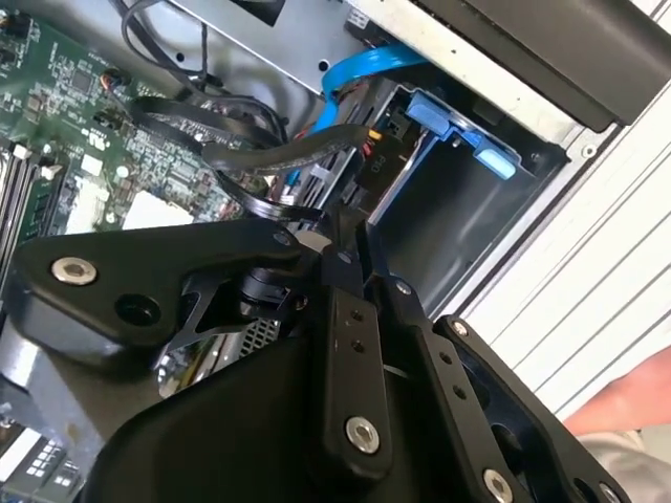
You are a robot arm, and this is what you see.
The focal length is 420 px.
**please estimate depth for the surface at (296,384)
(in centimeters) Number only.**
8.1

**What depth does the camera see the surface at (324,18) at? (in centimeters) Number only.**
19.2

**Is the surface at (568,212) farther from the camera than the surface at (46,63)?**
yep

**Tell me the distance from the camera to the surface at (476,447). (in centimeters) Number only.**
7.3

